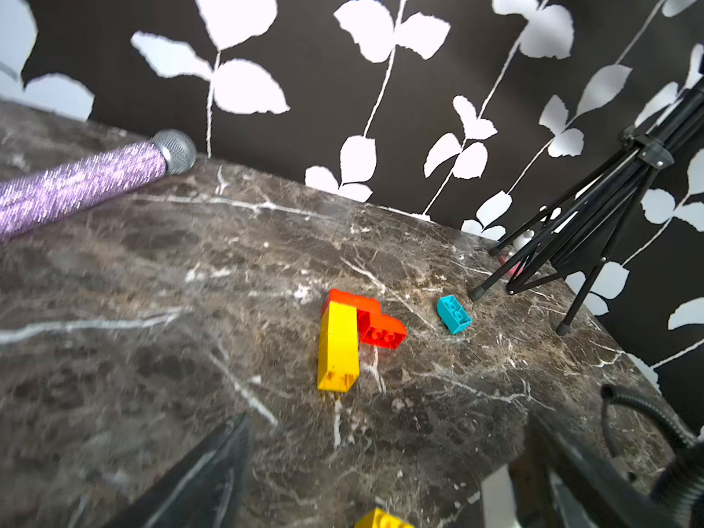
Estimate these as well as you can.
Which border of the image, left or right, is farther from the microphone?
right

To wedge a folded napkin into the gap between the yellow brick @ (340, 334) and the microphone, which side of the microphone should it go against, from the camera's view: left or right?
right

